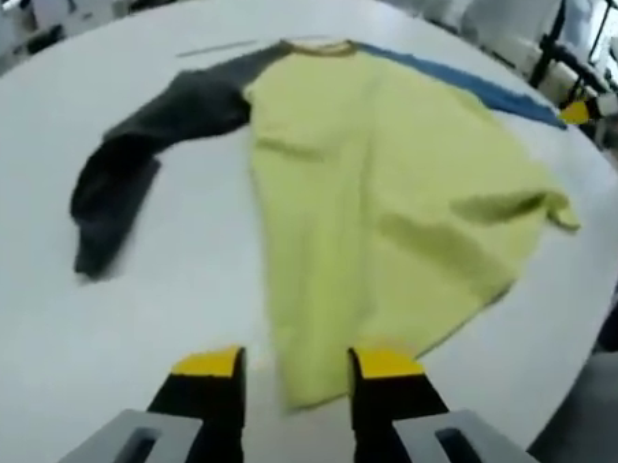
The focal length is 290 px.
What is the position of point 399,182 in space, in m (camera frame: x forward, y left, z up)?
(0.212, -0.070, 0.037)

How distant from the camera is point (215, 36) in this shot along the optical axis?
40.1cm

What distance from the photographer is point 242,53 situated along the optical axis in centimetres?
35.0

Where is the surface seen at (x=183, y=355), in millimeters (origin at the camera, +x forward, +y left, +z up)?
(132, 64, -65)

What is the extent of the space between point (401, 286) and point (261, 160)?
13.2 centimetres

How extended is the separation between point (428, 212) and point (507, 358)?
0.386 ft

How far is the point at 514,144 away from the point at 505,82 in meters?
0.297

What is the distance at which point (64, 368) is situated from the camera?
111 millimetres

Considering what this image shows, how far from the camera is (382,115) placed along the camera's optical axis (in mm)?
266

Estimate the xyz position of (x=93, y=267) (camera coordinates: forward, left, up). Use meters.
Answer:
(0.147, 0.137, -0.023)

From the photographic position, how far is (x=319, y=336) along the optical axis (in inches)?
5.71

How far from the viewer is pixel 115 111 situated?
0.834 ft

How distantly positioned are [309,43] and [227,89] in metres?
0.221

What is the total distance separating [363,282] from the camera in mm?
161

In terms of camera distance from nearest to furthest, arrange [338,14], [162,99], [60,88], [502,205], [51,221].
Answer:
[51,221]
[502,205]
[162,99]
[60,88]
[338,14]

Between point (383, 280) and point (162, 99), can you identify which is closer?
point (383, 280)

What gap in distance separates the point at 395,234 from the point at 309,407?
11.7 cm

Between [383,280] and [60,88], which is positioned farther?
[60,88]

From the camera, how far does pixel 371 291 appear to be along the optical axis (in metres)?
0.159

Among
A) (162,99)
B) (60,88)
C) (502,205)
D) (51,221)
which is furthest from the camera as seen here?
(60,88)

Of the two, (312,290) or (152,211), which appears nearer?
(312,290)

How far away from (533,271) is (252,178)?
0.777 feet

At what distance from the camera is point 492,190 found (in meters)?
0.222
